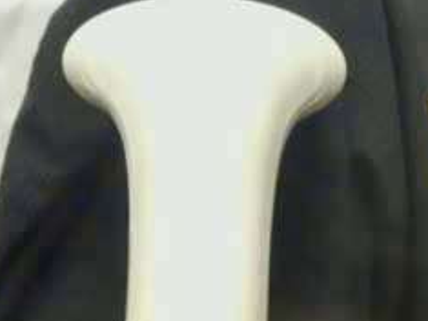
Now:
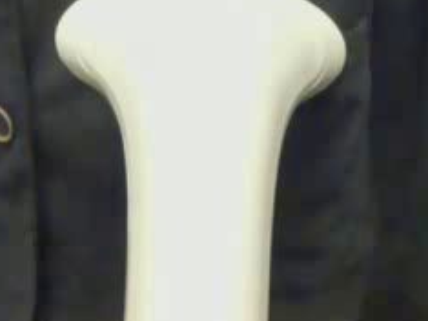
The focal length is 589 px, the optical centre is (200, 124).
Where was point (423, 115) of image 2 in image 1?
out of view
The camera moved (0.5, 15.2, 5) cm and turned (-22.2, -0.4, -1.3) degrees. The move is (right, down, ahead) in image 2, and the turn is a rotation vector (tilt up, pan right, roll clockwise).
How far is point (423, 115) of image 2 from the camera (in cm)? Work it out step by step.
In image 1: out of view, so can't triangulate
Depth: about 28.2 cm
